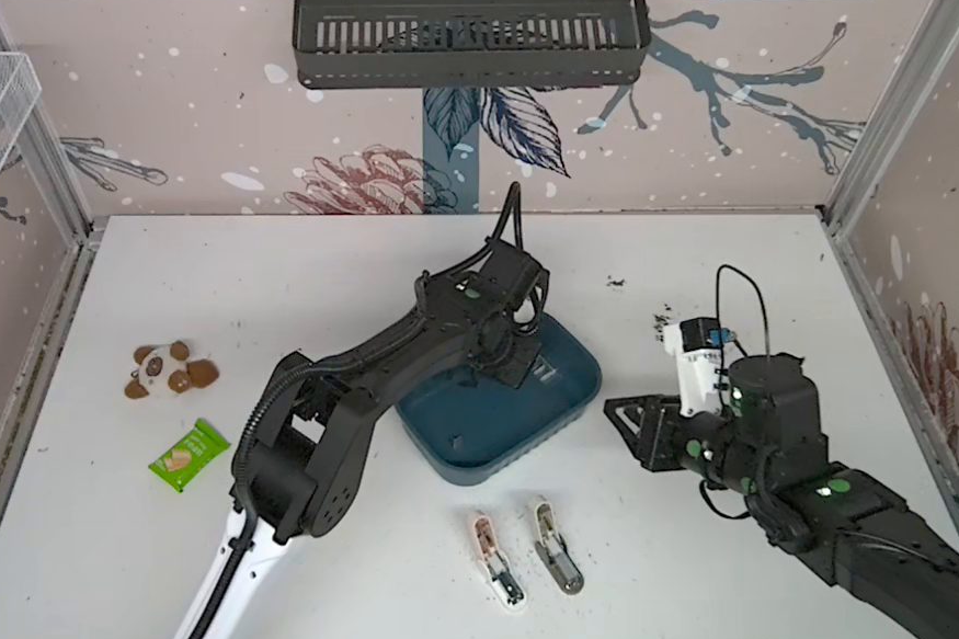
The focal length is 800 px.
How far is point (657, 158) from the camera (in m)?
1.206
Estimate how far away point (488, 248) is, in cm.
87.8
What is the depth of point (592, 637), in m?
0.848
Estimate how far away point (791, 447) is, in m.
0.637
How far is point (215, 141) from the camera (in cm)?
118.0
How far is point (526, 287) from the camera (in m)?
0.880
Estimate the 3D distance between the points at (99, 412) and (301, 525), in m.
0.506
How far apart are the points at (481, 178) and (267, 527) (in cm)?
72.2
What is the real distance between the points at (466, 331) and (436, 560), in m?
0.295
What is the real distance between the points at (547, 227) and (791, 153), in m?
0.377
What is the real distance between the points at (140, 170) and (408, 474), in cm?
62.6
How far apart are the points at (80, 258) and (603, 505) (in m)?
0.874
